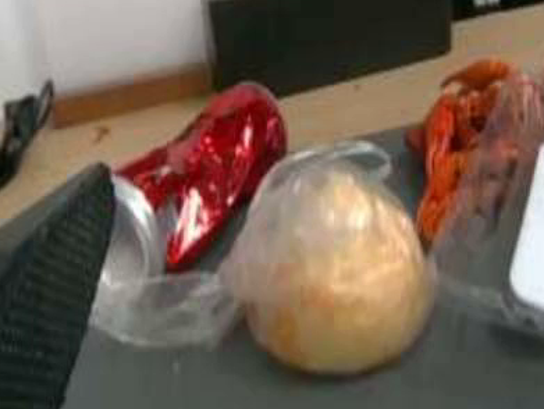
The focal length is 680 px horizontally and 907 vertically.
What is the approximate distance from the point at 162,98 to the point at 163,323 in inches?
14.43

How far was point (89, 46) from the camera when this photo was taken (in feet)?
2.212

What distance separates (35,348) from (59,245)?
0.012m

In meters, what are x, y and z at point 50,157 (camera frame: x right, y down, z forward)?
(-0.193, -0.032, 0.612)

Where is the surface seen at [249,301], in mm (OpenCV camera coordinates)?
(-9, 31, 304)

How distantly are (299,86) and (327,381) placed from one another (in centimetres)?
36.0

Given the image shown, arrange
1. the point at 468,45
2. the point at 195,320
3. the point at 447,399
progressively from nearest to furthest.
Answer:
the point at 447,399
the point at 195,320
the point at 468,45

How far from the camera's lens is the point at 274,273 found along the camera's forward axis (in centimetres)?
29.3

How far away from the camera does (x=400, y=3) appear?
0.623 meters

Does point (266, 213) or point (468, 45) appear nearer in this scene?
point (266, 213)

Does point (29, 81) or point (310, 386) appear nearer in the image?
point (310, 386)

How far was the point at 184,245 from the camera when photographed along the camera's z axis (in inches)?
15.18

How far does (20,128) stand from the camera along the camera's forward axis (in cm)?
61.5

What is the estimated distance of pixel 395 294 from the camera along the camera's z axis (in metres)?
0.284

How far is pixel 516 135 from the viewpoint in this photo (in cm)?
37.7

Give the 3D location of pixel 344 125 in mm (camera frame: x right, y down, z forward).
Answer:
(60, -48, 543)

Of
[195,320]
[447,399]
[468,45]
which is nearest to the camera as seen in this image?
[447,399]

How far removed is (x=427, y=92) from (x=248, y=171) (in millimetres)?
215

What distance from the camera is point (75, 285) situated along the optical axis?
0.107 metres

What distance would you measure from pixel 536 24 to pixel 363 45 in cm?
19.4

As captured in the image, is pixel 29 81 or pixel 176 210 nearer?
pixel 176 210

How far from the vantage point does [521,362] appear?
10.97 inches

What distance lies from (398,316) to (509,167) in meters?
0.113
